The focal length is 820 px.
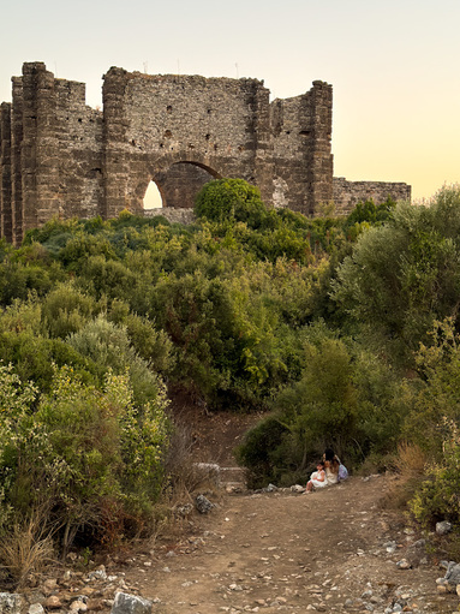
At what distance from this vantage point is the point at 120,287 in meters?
16.8

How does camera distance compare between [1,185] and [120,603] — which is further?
[1,185]

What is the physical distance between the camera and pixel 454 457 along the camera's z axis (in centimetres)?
723

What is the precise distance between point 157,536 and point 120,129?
2143 centimetres

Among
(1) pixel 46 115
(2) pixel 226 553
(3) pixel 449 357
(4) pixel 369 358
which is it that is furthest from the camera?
(1) pixel 46 115

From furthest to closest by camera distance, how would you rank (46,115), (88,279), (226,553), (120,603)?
(46,115) > (88,279) > (226,553) > (120,603)

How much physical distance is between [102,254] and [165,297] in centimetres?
336

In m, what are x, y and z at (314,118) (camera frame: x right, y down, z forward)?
(3.14, -7.09, 30.85)

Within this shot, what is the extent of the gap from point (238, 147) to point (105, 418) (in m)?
22.7

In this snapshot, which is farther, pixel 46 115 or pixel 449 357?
pixel 46 115

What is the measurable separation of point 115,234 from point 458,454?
1766 cm

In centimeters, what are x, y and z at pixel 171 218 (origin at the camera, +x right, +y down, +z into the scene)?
(-208, -314, 2886)

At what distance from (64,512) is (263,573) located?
6.55 ft

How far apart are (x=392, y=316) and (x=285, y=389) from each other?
2.31 meters

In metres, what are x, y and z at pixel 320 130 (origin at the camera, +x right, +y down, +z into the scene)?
(3.37, -6.64, 30.86)

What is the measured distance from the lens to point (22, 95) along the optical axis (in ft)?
91.9

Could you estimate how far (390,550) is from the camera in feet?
26.3

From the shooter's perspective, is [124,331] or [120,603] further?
[124,331]

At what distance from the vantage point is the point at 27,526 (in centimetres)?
739

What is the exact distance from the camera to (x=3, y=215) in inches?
1231

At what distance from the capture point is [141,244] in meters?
22.2

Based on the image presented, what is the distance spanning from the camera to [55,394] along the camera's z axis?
8.61 m

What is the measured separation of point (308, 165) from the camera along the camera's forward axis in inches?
1221
